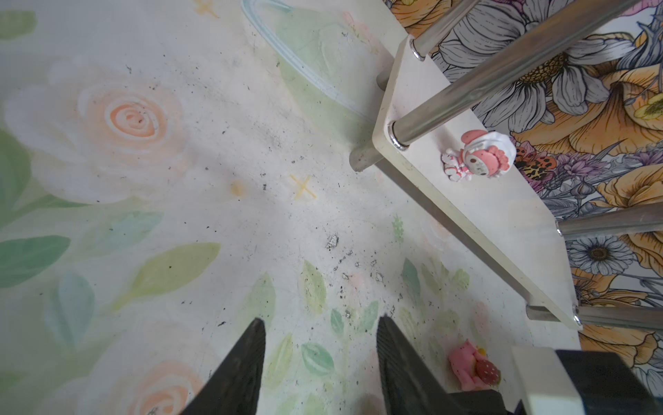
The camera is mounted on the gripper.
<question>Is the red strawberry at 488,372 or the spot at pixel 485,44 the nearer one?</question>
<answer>red strawberry at 488,372</answer>
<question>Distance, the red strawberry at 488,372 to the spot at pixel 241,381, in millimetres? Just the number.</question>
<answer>316</answer>
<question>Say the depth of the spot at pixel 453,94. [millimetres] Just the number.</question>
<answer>179</answer>
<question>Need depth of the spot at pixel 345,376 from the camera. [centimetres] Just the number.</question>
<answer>20.5</answer>
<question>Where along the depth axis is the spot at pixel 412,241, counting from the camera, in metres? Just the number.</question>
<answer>0.306</answer>
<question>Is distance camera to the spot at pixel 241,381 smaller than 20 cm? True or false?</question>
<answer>True</answer>
